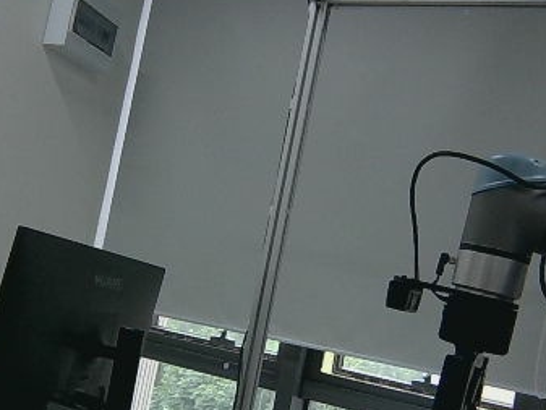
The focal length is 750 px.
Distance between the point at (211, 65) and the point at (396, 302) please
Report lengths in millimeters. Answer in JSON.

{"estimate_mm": 2267}

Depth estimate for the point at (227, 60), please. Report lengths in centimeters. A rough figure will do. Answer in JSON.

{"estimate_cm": 295}

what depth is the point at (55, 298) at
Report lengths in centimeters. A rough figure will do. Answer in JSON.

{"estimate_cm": 105}

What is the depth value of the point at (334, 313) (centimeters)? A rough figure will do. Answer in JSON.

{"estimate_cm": 262}

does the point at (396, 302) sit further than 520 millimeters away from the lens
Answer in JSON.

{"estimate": true}

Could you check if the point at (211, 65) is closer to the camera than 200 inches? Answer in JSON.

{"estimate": true}

